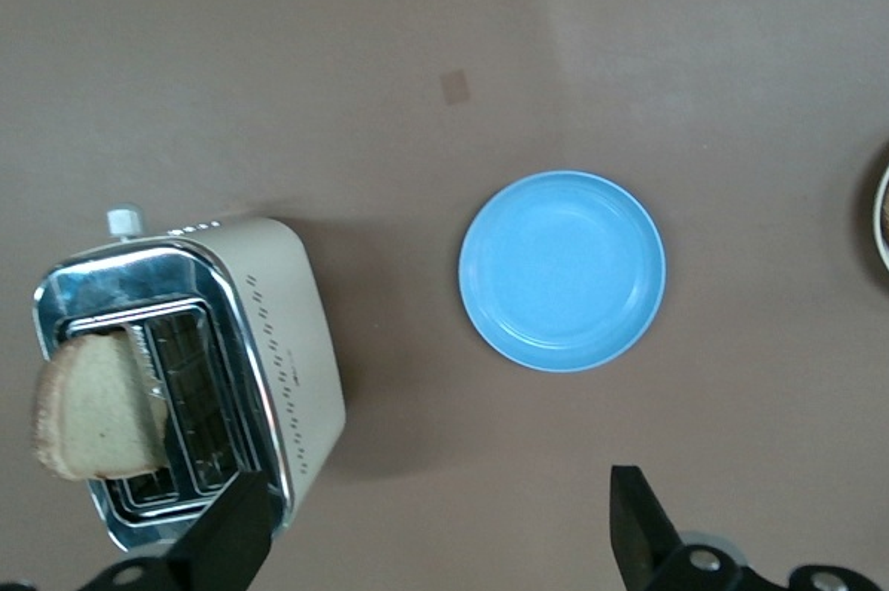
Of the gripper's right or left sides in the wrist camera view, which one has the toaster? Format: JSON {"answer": "left"}
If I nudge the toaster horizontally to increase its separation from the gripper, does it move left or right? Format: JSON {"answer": "left"}
